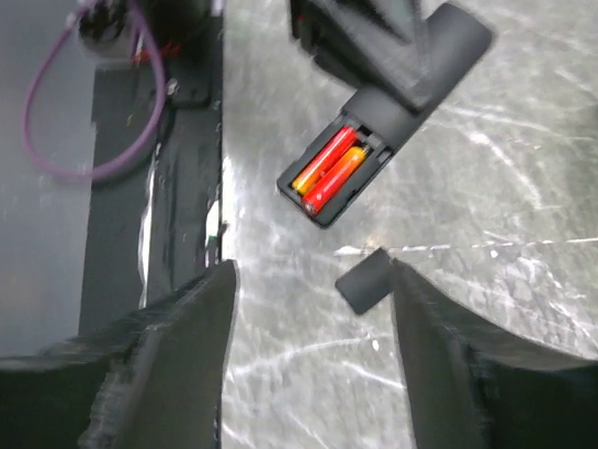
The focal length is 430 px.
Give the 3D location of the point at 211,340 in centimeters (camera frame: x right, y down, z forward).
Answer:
(-2.4, 3.2, 12.2)

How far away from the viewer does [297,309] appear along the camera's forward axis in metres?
0.39

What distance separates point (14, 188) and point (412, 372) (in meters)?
0.43

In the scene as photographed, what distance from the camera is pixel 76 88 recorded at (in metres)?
0.44

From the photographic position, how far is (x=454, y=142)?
0.43 metres

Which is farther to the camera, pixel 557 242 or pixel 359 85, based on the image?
pixel 557 242

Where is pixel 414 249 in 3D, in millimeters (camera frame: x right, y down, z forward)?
(108, 24, 399)

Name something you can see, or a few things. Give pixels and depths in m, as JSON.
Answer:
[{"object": "remote control", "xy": [391, 102], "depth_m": 0.225}, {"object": "small black cover", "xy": [363, 279], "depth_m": 0.388}]

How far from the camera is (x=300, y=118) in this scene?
1.437 feet

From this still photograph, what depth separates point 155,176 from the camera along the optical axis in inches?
16.45

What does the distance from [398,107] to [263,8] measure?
32.0cm

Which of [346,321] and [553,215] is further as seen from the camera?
[553,215]

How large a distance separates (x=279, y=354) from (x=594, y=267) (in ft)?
1.01

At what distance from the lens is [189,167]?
422 millimetres

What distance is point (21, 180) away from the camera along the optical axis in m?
0.42

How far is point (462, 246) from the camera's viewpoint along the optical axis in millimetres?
400

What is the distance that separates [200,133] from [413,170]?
0.702 ft
